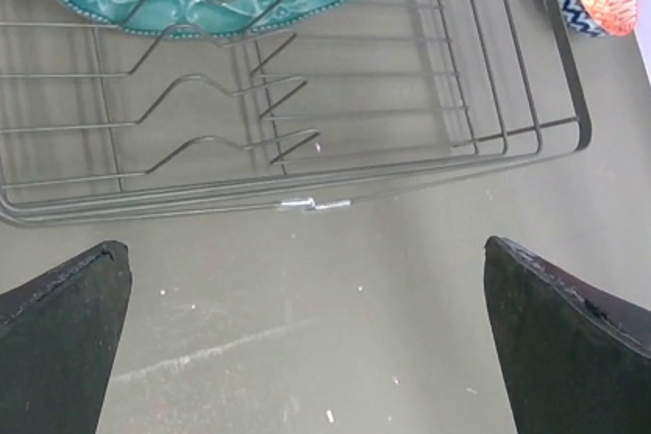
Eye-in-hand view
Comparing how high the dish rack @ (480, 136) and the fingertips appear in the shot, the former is higher.
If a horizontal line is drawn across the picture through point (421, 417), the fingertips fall above it.
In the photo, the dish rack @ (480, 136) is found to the right of the gripper.
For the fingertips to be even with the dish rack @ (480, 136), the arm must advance 301 millimetres.
